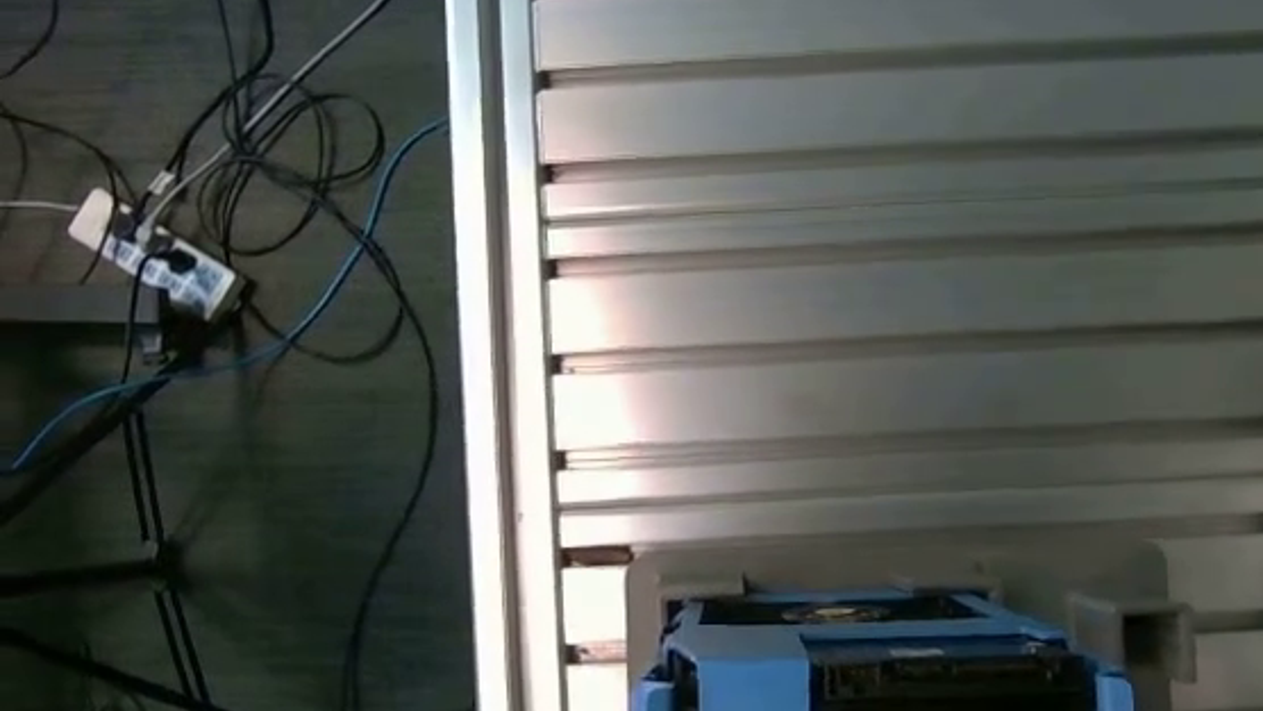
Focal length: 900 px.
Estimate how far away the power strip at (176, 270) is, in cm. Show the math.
Physical size ≈ 23.7 cm
Opposite edges: (80, 211), (233, 305)
Size in pixels = √((233 − 80)² + (305 − 211)²) = 180 px
Distance from the camera = focal length × physical size ÷ size in pixels = 900 × 23.7 ÷ 180 = 118.5 cm
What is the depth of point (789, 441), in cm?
36.9
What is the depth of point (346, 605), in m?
1.201
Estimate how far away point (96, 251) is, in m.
1.184
